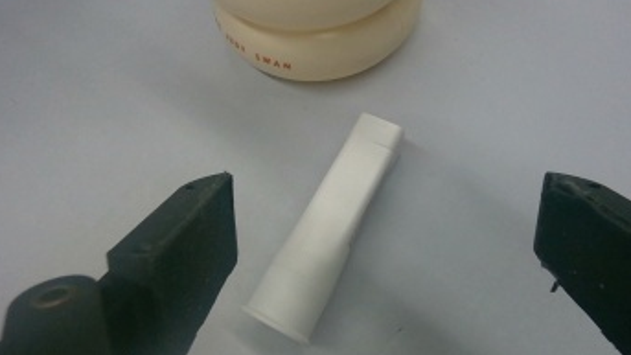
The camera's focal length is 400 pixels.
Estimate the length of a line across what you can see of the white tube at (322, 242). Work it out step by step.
True span: about 8.6 cm
Opposite edges: (275, 328), (389, 123)
Span in the image = sqrt((389 - 275)^2 + (328 - 123)^2) = 235 px
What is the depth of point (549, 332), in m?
0.140
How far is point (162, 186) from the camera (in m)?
0.175
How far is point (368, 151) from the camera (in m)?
0.154
